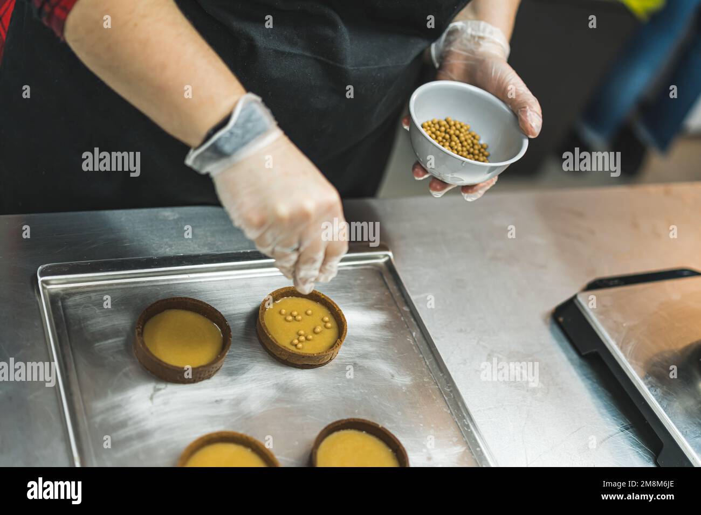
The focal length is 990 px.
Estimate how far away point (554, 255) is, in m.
1.101
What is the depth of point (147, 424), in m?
0.792
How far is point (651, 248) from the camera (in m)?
1.144
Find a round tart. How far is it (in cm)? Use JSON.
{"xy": [227, 451], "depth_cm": 78.2}
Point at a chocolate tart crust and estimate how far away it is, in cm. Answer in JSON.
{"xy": [231, 440], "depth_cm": 78.8}
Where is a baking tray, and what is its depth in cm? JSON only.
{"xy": [247, 373], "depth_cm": 85.3}
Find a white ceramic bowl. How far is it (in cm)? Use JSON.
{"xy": [479, 121], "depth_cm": 98.7}
